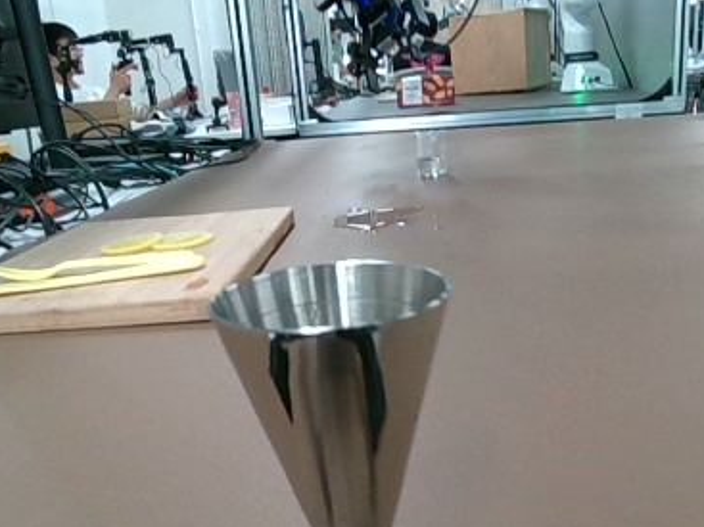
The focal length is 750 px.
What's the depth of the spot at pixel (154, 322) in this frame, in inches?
20 in
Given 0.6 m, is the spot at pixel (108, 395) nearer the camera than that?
Yep
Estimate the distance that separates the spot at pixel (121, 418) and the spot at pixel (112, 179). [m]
1.03 m
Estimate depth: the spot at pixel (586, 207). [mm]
778 mm
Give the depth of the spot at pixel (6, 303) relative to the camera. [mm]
537 mm
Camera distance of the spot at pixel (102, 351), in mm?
470 mm
